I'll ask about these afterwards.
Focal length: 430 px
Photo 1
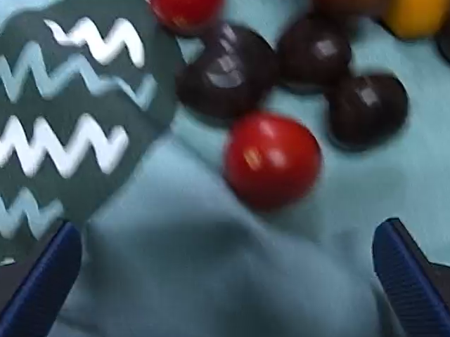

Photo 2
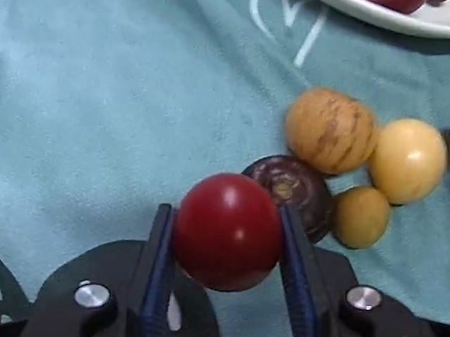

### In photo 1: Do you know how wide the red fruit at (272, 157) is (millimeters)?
30 millimetres

